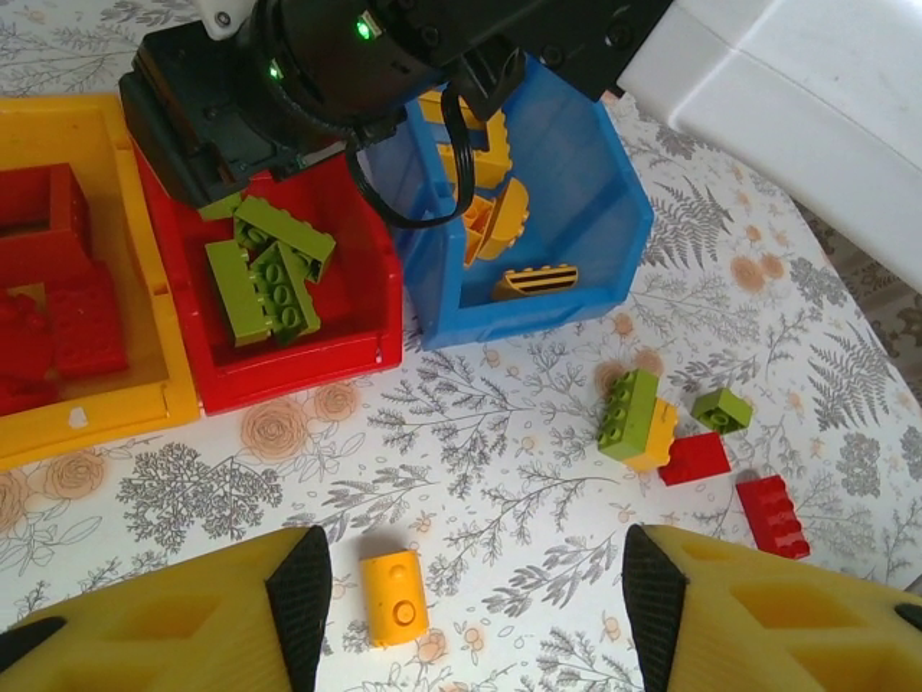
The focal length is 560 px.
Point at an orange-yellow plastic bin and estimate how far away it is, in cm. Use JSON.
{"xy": [78, 130], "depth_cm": 30.5}
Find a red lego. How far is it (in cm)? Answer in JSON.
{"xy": [775, 526], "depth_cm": 42.9}
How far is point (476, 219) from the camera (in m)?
0.419
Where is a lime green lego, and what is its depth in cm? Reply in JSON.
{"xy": [725, 414], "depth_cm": 44.5}
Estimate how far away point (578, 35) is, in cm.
13.5
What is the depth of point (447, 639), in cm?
33.8
